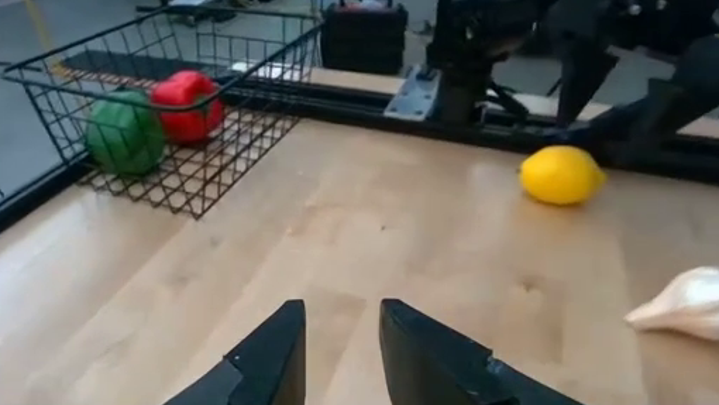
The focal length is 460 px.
Should an alarm that triggers when the lemon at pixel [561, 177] is left of the gripper in the camera view stay silent? Yes.
If the garlic and the lemon traded places, would the garlic then be on the right or left of the lemon in the photo? Left.
Would shoving the garlic rightward bring it closer to the middle of the picture? No.
